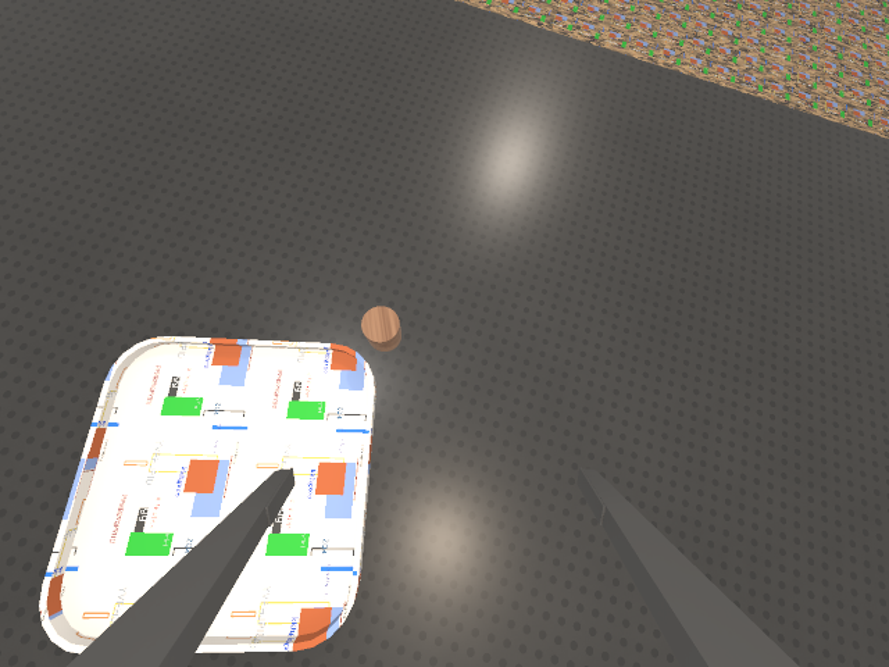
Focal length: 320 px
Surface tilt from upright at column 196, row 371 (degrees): 90 deg
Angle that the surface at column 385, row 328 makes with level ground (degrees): 0 deg
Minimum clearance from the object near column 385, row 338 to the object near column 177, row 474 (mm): 11 mm
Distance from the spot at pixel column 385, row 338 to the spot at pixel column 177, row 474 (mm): 163 mm
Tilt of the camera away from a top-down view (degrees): 16 deg
